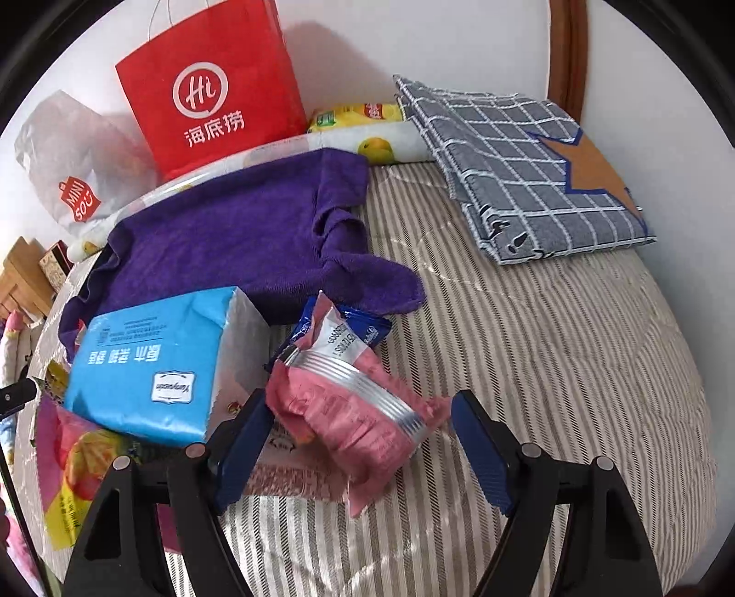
Prompt: Who's farther from the camera here, the blue tissue pack near [152, 363] or the spot at [510, 486]?
Response: the blue tissue pack near [152, 363]

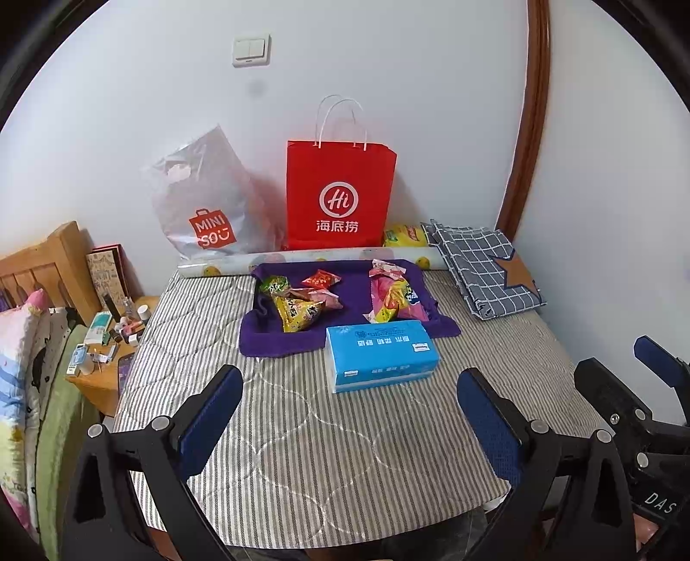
Prompt: Who's farther from the camera here, the striped table near [346, 466] or the spot at [155, 333]?
Response: the spot at [155, 333]

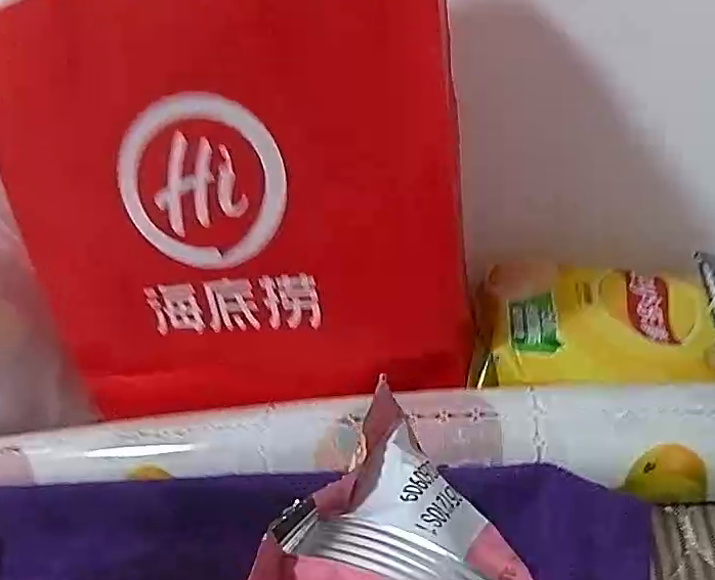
Prompt: Who's farther from the camera here, the yellow chip bag near [594, 320] or the red paper bag near [225, 177]?
Response: the yellow chip bag

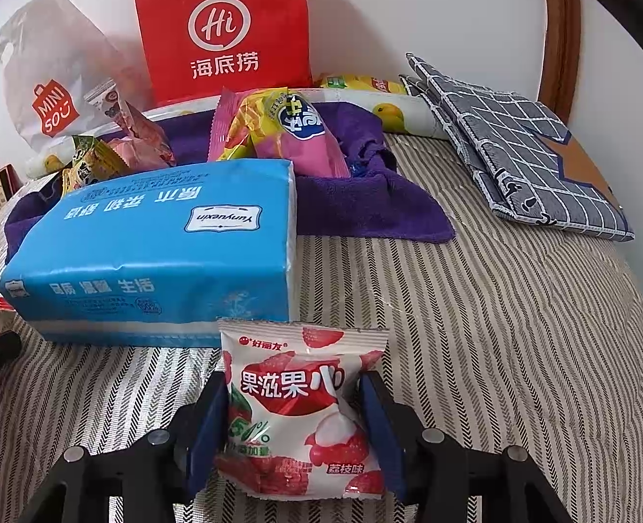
Prompt: Who's farther from the camera here, the blue tissue pack near [163, 251] or the checked cloth near [519, 148]?
Response: the checked cloth

